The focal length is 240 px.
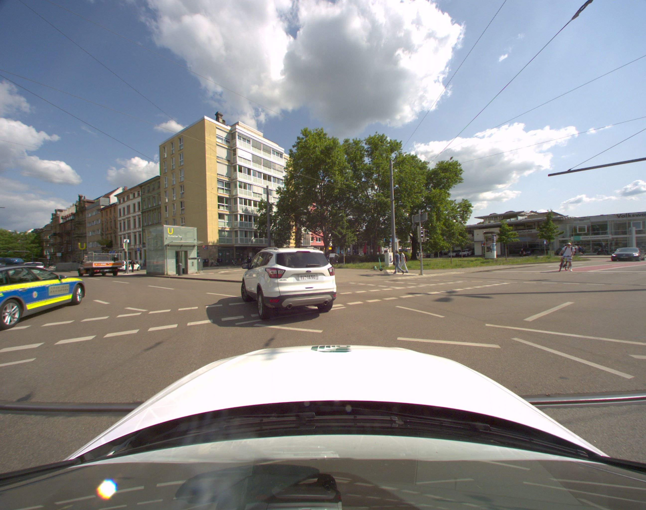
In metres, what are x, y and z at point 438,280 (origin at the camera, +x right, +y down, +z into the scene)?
(6.10, 1.43, 13.24)

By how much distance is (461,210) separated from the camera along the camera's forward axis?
3894 centimetres

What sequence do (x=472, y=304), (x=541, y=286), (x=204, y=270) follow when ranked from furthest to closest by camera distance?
(x=204, y=270) → (x=541, y=286) → (x=472, y=304)

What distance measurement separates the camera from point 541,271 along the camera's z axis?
15752 millimetres

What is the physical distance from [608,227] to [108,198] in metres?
115

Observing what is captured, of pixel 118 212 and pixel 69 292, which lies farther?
pixel 118 212

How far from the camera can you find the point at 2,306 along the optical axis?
520 centimetres

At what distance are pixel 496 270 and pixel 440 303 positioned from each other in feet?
47.5

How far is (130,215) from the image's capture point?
175 ft

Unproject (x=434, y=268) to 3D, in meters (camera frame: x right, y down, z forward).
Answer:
(9.11, 1.21, 20.51)

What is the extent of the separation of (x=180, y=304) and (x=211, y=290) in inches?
131

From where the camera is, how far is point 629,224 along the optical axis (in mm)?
45815

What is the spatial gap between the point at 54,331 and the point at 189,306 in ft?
9.14

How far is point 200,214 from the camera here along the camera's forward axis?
1479 inches

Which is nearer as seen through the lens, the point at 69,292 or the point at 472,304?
the point at 472,304

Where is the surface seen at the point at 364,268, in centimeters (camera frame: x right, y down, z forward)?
(330, 132, 2179)

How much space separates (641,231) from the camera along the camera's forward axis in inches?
1752

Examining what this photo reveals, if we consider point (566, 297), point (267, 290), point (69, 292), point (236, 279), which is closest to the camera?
point (267, 290)

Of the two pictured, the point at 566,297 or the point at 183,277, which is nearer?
the point at 566,297

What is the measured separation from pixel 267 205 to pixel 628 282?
3126cm

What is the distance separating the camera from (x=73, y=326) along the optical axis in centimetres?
552

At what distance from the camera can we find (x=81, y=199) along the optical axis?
3018 inches

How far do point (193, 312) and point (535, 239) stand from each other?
73.3 metres
